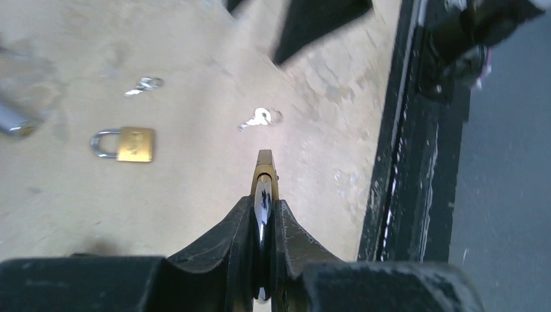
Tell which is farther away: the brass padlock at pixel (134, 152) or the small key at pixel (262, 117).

the small key

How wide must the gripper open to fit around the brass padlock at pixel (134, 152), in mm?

about 36 millimeters

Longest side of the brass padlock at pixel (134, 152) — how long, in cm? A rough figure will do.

about 6 centimeters

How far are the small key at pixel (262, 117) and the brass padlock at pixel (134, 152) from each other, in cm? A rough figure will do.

about 15 centimeters

